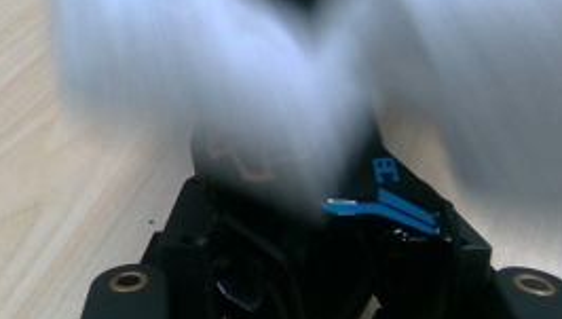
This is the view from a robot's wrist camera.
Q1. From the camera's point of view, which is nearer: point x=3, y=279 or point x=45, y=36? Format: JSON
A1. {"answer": "point x=3, y=279"}

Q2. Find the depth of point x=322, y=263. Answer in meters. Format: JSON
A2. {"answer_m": 0.075}

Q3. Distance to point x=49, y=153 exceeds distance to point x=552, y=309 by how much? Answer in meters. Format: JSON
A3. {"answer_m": 0.096}

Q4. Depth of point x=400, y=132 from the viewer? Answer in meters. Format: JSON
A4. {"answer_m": 0.157}

